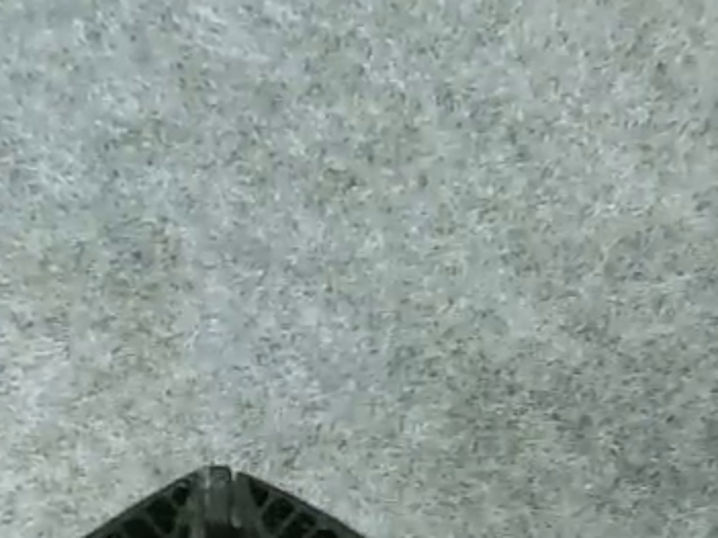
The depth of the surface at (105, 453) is 0.188 meters.
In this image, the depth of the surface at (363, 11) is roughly 0.179 meters.
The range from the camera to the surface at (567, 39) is 0.181 meters.
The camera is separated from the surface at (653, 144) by 0.184 meters.
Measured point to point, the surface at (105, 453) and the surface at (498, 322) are 0.085 meters apart.
